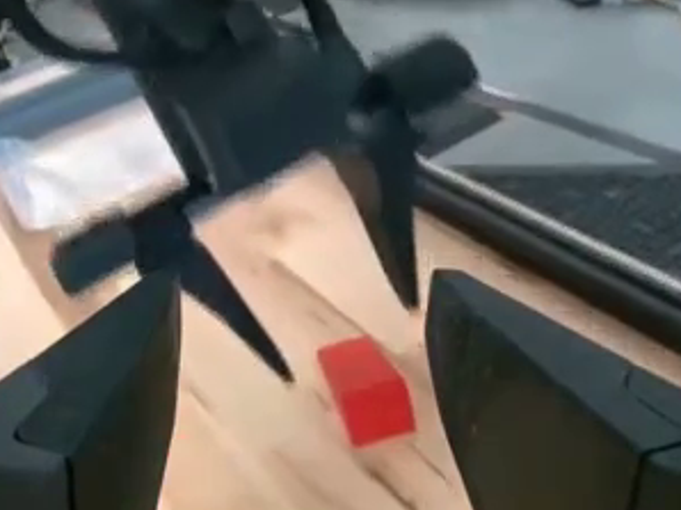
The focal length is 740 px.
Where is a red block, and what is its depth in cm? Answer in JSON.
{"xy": [366, 383], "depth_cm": 33.5}
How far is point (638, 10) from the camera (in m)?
2.83
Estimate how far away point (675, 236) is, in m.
0.82
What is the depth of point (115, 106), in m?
0.72
